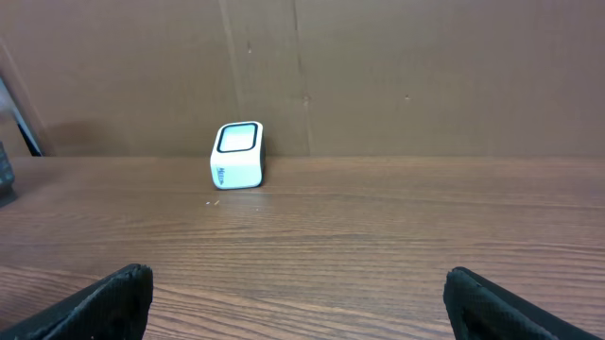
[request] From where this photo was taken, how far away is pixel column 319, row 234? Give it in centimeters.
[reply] It's 41.1 cm away.
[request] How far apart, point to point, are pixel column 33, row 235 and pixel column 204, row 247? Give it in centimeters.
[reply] 30.7 cm
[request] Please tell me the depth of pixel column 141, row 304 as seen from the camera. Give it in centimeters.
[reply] It's roughly 9.0 cm from the lens.
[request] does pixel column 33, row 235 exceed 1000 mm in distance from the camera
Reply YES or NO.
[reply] NO
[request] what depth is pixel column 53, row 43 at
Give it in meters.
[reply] It's about 0.719 m away.
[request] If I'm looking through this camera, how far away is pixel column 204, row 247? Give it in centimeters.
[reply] It's 41.0 cm away.
